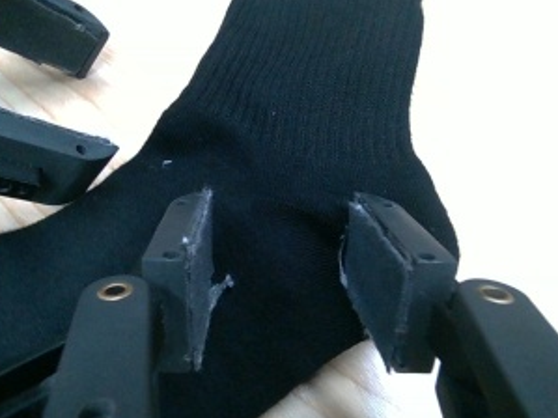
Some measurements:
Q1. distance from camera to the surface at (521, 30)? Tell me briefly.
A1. Its depth is about 6.5 in.

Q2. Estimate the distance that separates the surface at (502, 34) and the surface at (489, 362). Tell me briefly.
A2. Somewhere around 6.0 in.

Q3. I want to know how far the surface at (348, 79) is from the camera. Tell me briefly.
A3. It's about 5.1 in away.

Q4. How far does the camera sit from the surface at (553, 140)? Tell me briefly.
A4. Roughly 5.4 in from the viewpoint.

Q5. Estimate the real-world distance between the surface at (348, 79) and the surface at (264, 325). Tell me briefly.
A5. My estimate is 3.2 in.

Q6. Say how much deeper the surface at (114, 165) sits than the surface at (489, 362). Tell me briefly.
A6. About 2.8 in.

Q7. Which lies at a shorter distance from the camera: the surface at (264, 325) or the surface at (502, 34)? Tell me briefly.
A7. It looks like the surface at (264, 325) is nearer.

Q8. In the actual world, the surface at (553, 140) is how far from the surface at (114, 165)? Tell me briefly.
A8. They're about 5.5 in apart.

